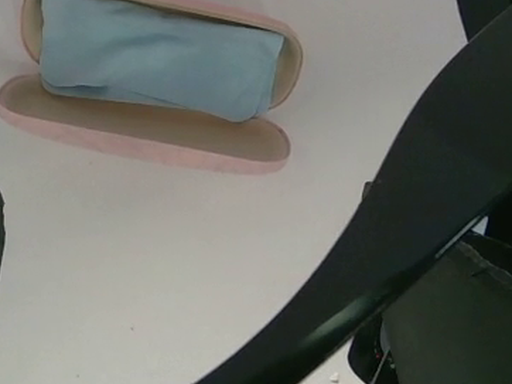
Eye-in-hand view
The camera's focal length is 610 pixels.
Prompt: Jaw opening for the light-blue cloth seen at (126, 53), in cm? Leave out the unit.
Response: 5.4

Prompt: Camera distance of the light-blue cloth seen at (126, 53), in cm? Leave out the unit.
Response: 34.9

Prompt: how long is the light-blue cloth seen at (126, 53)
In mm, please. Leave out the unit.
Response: 135

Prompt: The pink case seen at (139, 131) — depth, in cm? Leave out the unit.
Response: 31.6

